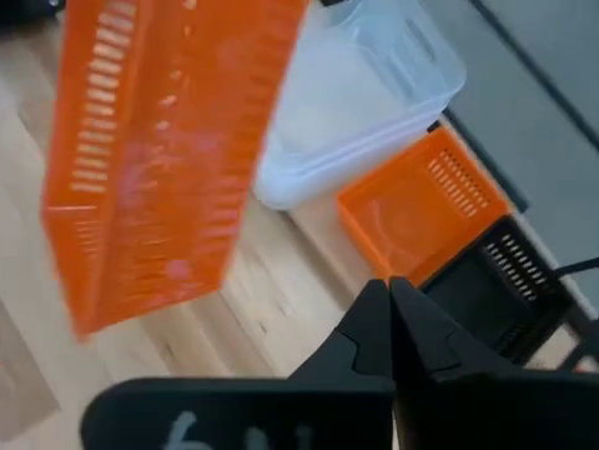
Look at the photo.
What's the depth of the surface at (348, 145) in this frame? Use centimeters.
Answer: roughly 36.0 cm
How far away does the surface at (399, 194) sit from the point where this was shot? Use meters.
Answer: roughly 0.449 m
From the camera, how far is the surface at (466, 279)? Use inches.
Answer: roughly 16.4 in
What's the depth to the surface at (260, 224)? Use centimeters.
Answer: roughly 46.3 cm
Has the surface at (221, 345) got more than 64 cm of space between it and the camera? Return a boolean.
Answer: false
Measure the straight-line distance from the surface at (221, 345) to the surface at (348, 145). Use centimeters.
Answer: roughly 23.4 cm
